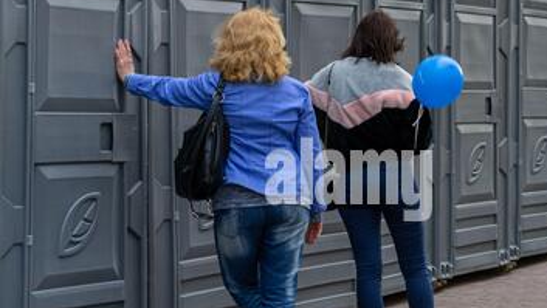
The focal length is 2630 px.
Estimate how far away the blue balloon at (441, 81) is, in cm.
1292.2
